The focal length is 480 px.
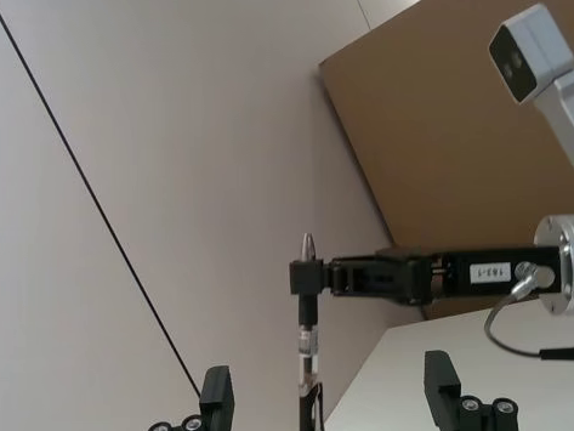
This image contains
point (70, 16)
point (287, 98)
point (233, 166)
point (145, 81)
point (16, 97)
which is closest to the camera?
point (16, 97)

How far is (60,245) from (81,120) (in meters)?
0.144

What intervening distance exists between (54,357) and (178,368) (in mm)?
139

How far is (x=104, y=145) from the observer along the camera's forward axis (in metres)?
0.542

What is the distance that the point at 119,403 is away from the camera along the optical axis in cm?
47.3

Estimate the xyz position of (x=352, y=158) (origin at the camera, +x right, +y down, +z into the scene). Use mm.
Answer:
(136, -118, 988)

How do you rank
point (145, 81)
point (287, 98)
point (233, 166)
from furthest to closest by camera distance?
point (287, 98) > point (233, 166) > point (145, 81)

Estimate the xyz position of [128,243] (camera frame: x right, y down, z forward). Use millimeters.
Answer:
(-174, 31, 532)

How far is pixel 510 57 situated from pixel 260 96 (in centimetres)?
55.4

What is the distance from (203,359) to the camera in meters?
0.564

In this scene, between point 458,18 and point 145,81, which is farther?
point 458,18

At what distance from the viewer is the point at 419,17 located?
32.49 inches

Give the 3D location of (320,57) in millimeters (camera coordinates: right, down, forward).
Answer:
(72, -332, 1003)

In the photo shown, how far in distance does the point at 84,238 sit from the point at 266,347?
0.282m

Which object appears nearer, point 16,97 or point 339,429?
point 16,97

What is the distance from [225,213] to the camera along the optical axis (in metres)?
0.661

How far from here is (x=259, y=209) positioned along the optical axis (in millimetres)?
717

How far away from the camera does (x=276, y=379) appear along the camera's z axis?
64.4cm

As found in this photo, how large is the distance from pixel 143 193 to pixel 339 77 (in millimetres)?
516

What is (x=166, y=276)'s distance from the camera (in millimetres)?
559

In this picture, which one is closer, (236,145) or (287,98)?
(236,145)

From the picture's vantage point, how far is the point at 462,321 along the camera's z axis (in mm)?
838

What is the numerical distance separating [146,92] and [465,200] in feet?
1.938
